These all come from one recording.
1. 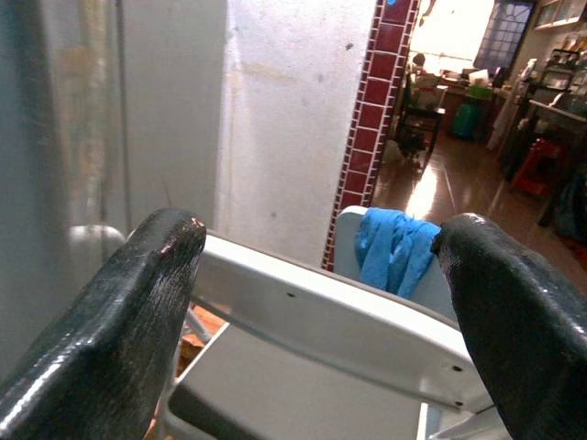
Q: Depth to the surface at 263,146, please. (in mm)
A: roughly 885 mm
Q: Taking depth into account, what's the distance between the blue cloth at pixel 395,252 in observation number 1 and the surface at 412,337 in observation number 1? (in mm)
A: roughly 369 mm
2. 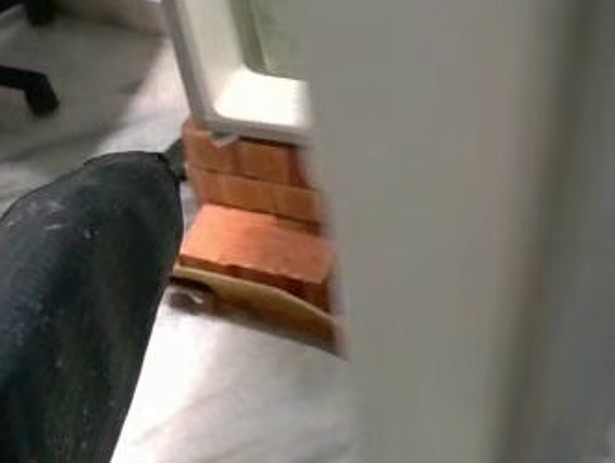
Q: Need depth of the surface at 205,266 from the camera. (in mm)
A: roughly 937 mm
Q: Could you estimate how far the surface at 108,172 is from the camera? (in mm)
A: roughly 88 mm
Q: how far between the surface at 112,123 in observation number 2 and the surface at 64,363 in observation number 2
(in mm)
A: roughly 1203 mm
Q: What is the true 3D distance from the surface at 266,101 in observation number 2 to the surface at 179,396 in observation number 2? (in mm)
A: roughly 354 mm
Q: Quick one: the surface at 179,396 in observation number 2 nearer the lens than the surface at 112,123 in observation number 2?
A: yes
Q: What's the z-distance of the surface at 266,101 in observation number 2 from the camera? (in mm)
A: roughly 860 mm
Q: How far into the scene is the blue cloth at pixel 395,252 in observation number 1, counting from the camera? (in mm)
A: roughly 653 mm
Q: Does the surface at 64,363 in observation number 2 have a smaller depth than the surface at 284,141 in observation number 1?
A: yes
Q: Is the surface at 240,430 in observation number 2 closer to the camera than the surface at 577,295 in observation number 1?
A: no
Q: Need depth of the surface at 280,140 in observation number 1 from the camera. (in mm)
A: roughly 868 mm
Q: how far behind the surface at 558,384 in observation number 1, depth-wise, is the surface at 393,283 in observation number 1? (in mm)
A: roughly 596 mm
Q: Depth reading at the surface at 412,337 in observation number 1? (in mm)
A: roughly 296 mm
